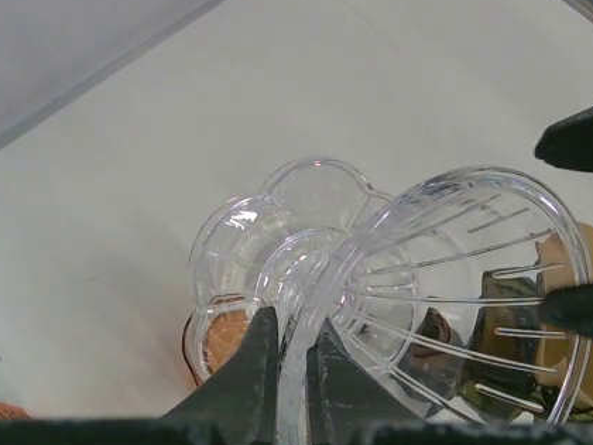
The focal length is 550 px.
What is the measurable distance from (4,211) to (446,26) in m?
0.537

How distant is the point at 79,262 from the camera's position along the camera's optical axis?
20.91 inches

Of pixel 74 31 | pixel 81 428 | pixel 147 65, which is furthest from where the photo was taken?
pixel 147 65

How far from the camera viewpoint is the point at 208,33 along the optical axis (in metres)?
0.648

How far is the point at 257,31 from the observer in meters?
0.654

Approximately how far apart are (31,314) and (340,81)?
40.4 centimetres

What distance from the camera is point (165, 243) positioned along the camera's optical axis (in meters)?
0.543

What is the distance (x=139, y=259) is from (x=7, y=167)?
171 millimetres

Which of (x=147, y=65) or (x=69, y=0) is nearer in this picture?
(x=69, y=0)

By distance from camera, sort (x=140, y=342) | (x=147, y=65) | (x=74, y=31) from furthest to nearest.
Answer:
(x=147, y=65) → (x=74, y=31) → (x=140, y=342)

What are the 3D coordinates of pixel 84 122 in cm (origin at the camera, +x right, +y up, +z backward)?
(-22.5, 10.6, -59.2)

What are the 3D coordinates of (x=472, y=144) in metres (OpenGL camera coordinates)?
(0.194, 0.085, -0.612)

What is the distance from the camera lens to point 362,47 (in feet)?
2.150

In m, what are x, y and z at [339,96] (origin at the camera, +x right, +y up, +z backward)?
(0.048, 0.140, -0.625)

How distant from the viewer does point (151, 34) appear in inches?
25.26

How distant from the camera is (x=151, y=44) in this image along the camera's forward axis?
2.095ft

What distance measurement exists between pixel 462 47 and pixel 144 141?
38.6cm

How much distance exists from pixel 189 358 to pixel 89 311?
0.105 metres

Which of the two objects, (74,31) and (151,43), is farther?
(151,43)

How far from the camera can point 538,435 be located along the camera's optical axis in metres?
0.033

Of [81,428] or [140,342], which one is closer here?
[81,428]

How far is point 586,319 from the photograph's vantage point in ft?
0.417

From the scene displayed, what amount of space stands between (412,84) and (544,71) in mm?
164
